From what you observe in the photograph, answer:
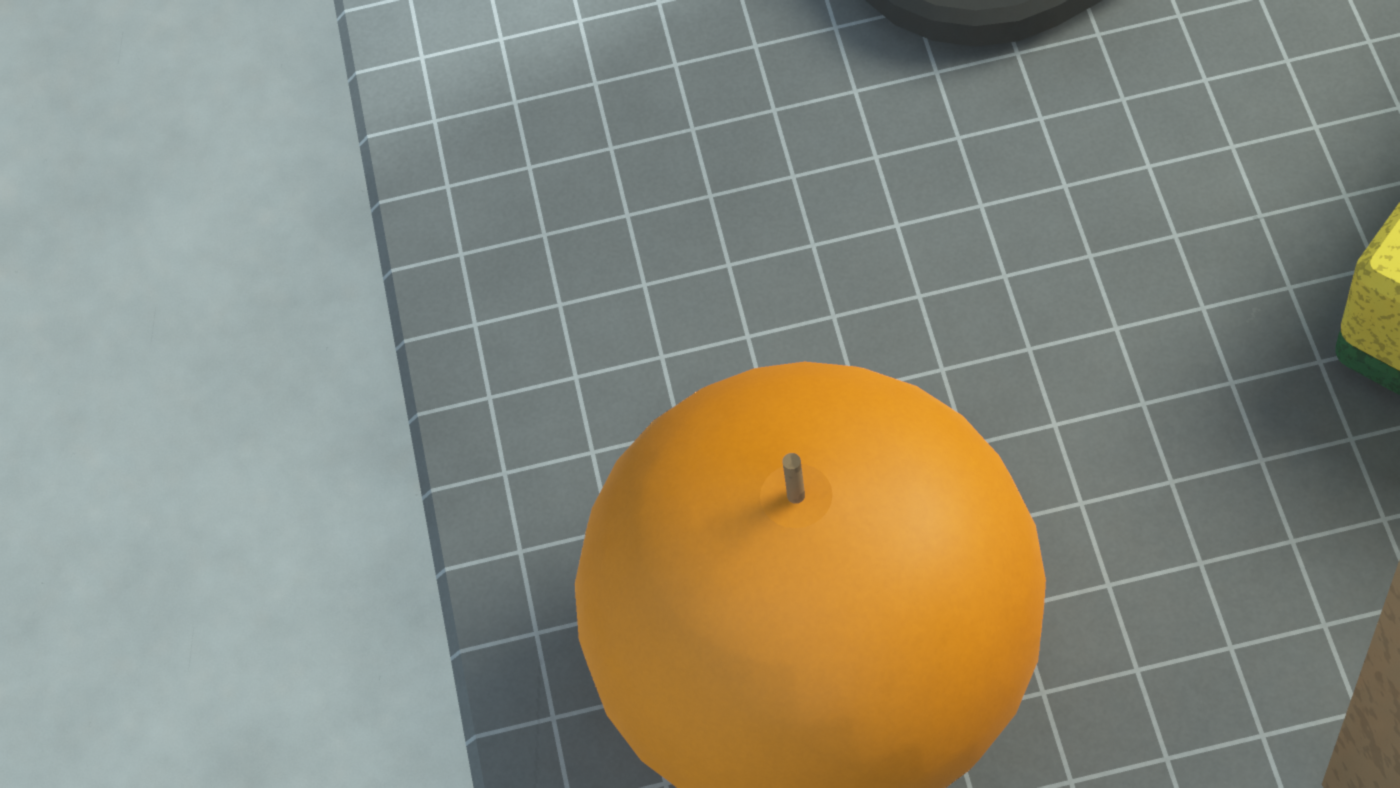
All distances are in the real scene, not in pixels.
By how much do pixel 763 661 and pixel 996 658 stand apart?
0.113ft

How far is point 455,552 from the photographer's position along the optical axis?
41.2cm

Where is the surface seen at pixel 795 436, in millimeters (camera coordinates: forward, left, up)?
(344, -13, -6)

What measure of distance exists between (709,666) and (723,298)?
0.110m

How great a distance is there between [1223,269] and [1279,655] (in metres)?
0.073

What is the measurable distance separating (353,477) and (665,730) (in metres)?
0.966

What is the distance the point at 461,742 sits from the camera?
1.213 meters

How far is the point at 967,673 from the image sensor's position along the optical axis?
34.0 centimetres

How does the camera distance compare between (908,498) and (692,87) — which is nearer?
(908,498)

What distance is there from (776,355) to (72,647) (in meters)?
0.911

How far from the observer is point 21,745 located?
123.5 cm

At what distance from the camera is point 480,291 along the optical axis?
17.25 inches

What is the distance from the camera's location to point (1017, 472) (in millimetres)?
410

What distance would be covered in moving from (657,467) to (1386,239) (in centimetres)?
12.8

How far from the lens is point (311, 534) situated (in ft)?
4.199

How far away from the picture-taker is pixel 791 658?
0.333 m

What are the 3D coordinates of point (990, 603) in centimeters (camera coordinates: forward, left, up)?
(34.2, -4.1, -2.9)

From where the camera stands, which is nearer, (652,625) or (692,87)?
(652,625)

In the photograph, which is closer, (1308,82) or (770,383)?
(770,383)

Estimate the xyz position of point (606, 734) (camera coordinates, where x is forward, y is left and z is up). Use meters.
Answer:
(0.393, 0.015, -0.055)

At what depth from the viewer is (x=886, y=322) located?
0.427 m
